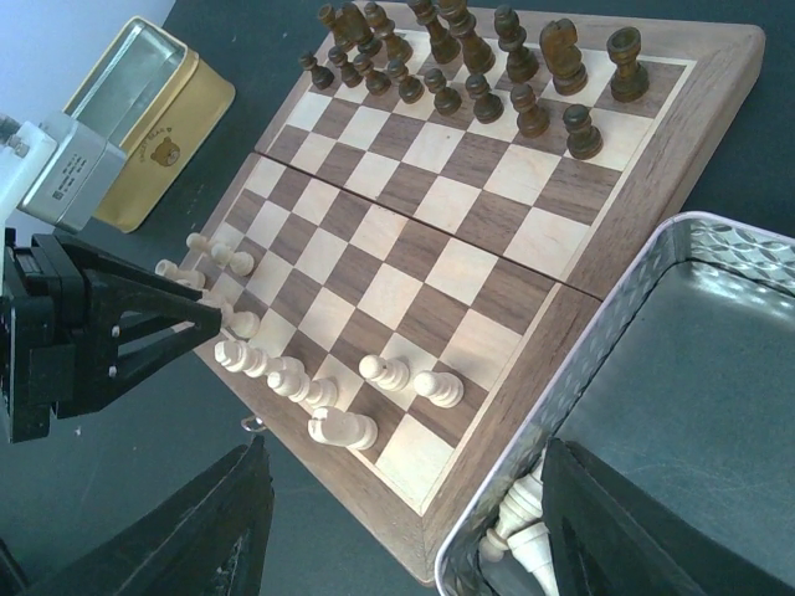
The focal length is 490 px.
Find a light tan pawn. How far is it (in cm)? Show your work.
Location: (332, 427)
Edges: (339, 446), (345, 412)
Apparent size = sqrt((345 - 339)^2 + (446 - 412)^2) = 35 px
True size: about 1.5 cm
Distance = focal length * true size / apparent size = 490 * 1.5 / 35 = 21.0 cm
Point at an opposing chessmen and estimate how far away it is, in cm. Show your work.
Location: (559, 36)
Edges: (545, 62), (580, 53)
Apparent size = sqrt((580 - 545)^2 + (62 - 53)^2) = 36 px
True size: about 1.6 cm
Distance = focal length * true size / apparent size = 490 * 1.6 / 36 = 21.8 cm
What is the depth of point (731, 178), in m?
0.220
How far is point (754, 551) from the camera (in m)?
0.171
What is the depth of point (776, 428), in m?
0.179
